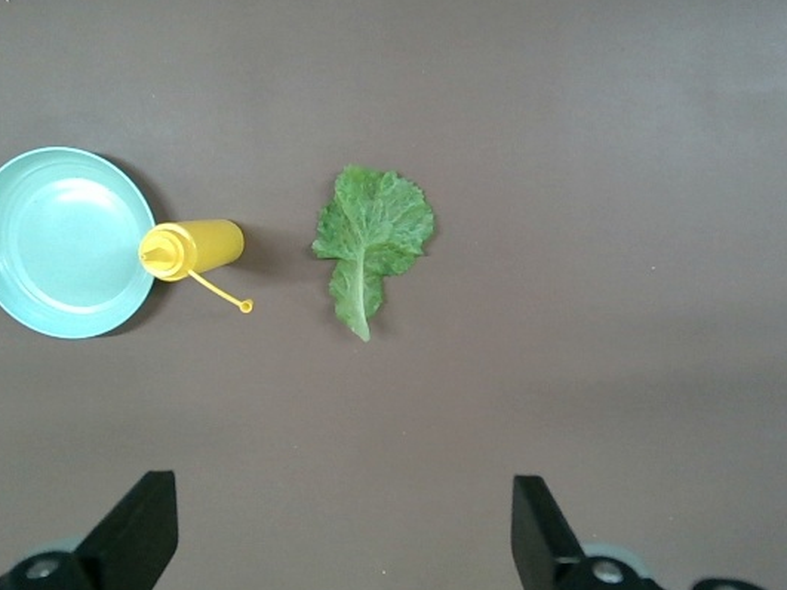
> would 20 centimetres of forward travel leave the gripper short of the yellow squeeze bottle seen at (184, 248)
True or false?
True.
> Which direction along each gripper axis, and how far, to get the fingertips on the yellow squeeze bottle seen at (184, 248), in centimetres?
Left 15.0 centimetres, then up 5.0 centimetres, then forward 30.8 centimetres.
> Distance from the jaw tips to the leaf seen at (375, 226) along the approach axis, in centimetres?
42.3 centimetres.
